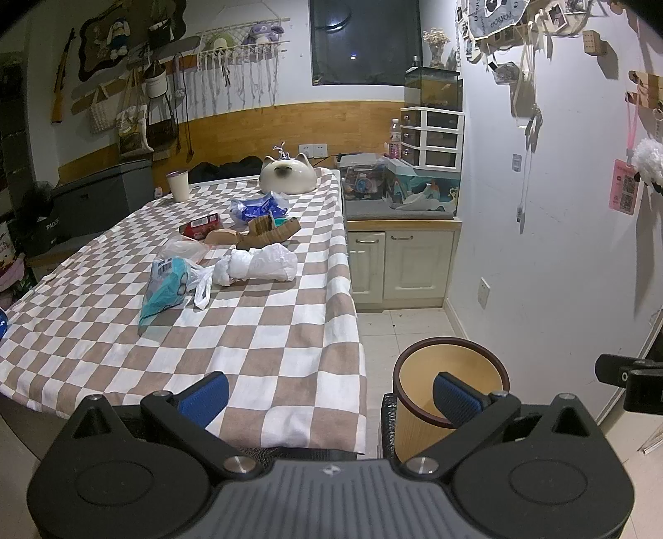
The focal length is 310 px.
Query: What is the distance between the camera and the spot at pixel (531, 318)? Answer in a sentence.
Result: In camera coordinates, the spot at pixel (531, 318) has a depth of 80.5 centimetres.
Query: Let me know whether the spot at pixel (250, 302) is farther from the camera than 23 centimetres.
Result: Yep.
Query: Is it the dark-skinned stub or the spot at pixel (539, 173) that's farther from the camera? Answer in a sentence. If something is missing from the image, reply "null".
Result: null
Query: From the camera, how far is the teal packet? Answer in a sentence. If something is missing from the image, reply "null".
Result: The teal packet has a depth from the camera of 34.5 centimetres.
Query: Could you figure out which of the red box and the spot at pixel (291, 303) is farther away? Answer in a sentence. If something is missing from the image, reply "null".
Result: Of the red box and the spot at pixel (291, 303), the one with the larger depth is the red box.
Query: What's the camera depth reading for the blue-and-white wrapper seen at (257, 207)? Answer in a sentence. If something is missing from the image, reply "null".
Result: The camera sees the blue-and-white wrapper seen at (257, 207) at a depth of 67.3 centimetres.
Query: Point to the waste bin, then give the depth in cm. If something is missing from the image, reply "null".
Result: (422, 373), 70.7 centimetres
